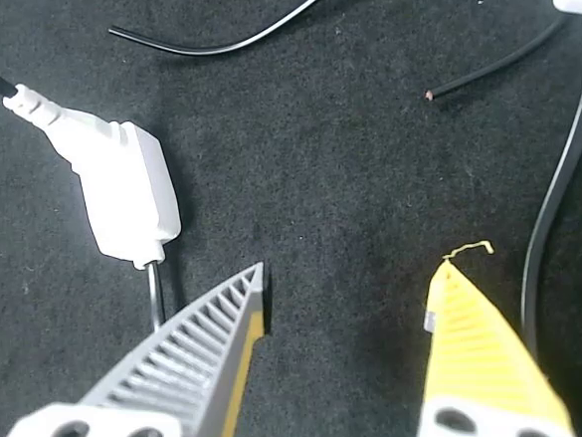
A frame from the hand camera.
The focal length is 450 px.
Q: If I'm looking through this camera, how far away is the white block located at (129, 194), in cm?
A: approximately 16.6 centimeters
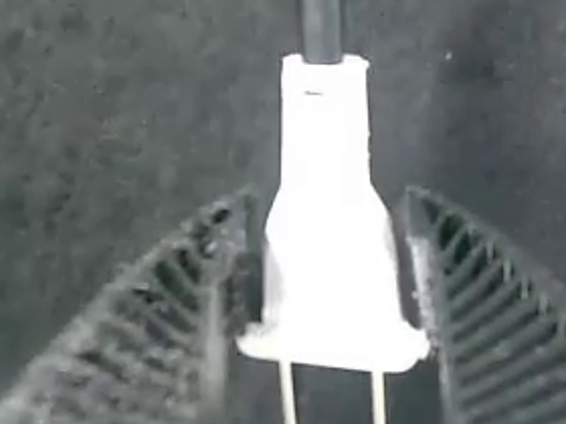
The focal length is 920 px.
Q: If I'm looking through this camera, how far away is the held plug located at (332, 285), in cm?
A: approximately 11.4 centimeters
